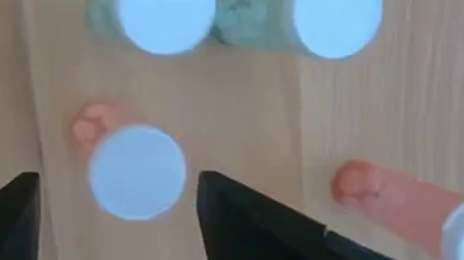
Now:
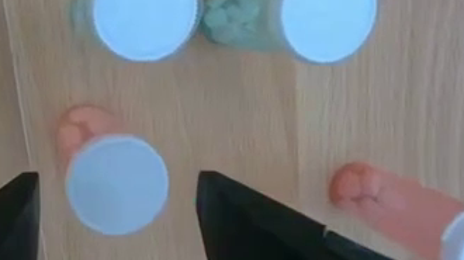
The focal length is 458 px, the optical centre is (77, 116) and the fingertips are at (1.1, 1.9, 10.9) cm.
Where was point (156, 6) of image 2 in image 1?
[180, 2]
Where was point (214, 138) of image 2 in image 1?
[222, 134]
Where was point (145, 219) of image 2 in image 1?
[166, 204]
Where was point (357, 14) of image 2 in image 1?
[366, 12]
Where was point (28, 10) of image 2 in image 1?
[46, 10]
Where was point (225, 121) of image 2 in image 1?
[233, 118]
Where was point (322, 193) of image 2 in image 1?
[325, 189]
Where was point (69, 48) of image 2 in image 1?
[85, 47]
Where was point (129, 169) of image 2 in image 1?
[148, 156]
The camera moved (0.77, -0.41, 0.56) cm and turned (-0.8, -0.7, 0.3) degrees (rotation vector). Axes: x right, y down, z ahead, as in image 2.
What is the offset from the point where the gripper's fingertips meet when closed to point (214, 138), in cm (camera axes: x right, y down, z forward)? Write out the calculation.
Same point in image 1: (222, 134)
Lens distortion: small
With the camera's turn undone = (222, 134) rotated by (0.8, 0.7, -0.3) degrees = (228, 127)
Shift in x = 228 - 214 = 14 px
Pixels from centre = 228 - 77 = 151 px
Depth = (focal length * move right - pixels from centre * move ahead) / shift = (458 * 0.77 - 151 * 0.56) / 14 = (352.66 - 84.56) / 14 = 268.1 / 14 = 19.2 cm
Right of the camera = (x - centre x) * depth / focal length = (214 - 77) * 19.2 / 458 = 5.7 cm
Down from the camera = (y - centre y) * depth / focal length = (138 - 116) * 19.2 / 458 = 0.9 cm
Offset = (right, down, depth) - fingertips = (5.7, 0.9, 19.2) - (1.1, 1.9, 10.9) = (4.6, -1.0, 8.3) cm
If I closed now, would that point be between the fingertips? no
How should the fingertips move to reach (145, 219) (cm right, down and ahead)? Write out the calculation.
Same point in image 1: (166, 204)
Lens distortion: small
With the camera's turn undone = (166, 204) rotated by (0.8, 0.7, -0.3) degrees = (172, 197)
Shift in x = 172 - 145 = 27 px
Pixels from centre = 172 - 77 = 95 px
Depth = (focal length * move right - pixels from centre * move ahead) / shift = (458 * 0.77 - 95 * 0.56) / 27 = (352.66 - 53.2) / 27 = 299.46 / 27 = 11.1 cm
Right of the camera = (x - centre x) * depth / focal length = (145 - 77) * 11.1 / 458 = 1.6 cm
Down from the camera = (y - centre y) * depth / focal length = (219 - 116) * 11.1 / 458 = 2.5 cm
Offset = (right, down, depth) - fingertips = (1.6, 2.5, 11.1) - (1.1, 1.9, 10.9) = (0.5, 0.6, 0.2) cm
If I closed now, would that point be between the fingertips? yes
